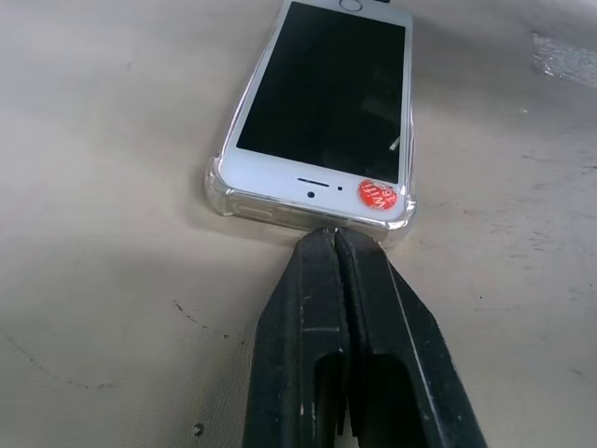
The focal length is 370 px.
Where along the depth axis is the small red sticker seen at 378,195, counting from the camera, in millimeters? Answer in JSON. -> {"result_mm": 108}
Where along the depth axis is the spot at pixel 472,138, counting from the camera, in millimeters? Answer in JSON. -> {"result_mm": 136}
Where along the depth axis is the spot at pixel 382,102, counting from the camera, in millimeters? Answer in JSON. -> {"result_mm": 131}
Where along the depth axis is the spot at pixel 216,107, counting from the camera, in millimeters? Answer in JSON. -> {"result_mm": 130}
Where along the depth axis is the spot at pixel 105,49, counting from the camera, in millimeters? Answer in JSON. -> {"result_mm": 141}
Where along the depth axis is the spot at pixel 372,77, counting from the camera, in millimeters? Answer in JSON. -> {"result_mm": 137}
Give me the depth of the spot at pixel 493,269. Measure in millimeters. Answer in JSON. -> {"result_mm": 105}
